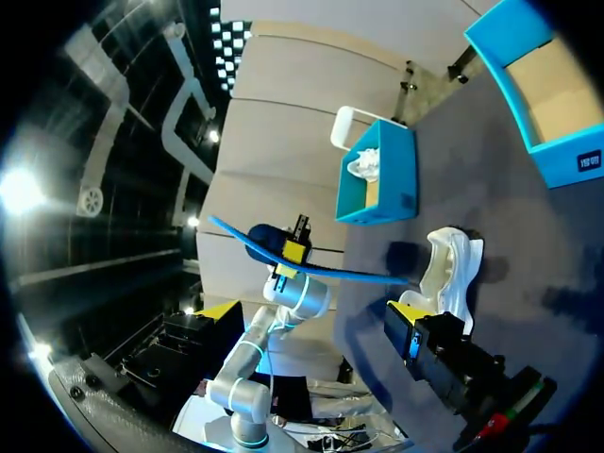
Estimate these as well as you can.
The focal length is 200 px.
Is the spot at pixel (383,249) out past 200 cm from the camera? No
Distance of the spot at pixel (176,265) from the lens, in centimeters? Roughly 496 cm
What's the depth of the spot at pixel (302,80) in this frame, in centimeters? Roughly 161 cm
